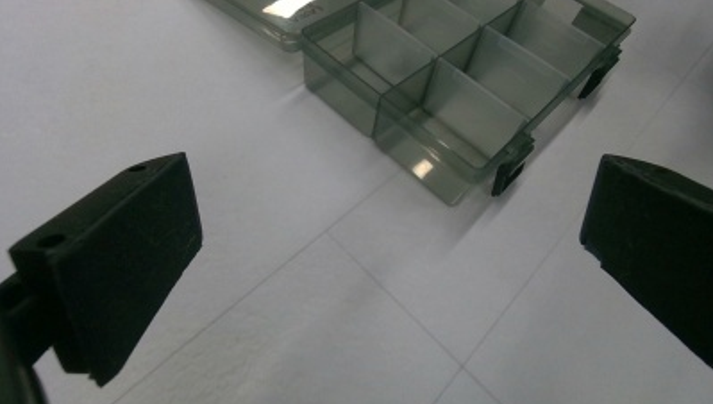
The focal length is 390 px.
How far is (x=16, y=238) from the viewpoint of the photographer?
18.6 centimetres

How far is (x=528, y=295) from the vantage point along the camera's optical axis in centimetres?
19.8

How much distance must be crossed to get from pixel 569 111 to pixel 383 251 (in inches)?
6.94

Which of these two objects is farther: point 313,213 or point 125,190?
point 313,213

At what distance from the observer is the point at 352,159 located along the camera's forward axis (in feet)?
0.753

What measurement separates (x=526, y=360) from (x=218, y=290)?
0.489ft

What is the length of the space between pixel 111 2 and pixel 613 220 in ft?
1.094

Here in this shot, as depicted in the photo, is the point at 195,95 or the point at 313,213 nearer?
the point at 313,213

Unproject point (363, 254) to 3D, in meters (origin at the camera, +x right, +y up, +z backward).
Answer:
(0.004, -0.027, -0.200)

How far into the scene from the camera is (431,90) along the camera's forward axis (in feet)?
0.778

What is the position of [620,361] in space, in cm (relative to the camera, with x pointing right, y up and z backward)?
(12.9, -7.8, -18.6)

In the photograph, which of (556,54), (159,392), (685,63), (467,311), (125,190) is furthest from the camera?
(685,63)

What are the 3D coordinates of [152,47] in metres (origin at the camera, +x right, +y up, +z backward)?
(-0.135, 0.103, -0.259)

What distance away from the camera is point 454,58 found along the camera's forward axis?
0.784 feet

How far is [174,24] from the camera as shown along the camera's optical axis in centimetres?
27.2

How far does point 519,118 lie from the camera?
0.667ft

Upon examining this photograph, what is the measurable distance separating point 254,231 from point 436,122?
13.3 centimetres

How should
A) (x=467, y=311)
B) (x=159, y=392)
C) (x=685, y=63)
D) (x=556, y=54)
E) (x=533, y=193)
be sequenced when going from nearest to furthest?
(x=159, y=392)
(x=467, y=311)
(x=533, y=193)
(x=556, y=54)
(x=685, y=63)

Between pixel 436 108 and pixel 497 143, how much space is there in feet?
0.147

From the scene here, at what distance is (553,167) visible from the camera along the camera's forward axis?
242mm

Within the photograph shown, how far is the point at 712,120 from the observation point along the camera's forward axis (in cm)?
28.1

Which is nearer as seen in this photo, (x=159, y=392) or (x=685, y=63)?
(x=159, y=392)

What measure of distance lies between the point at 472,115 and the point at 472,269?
0.090 meters
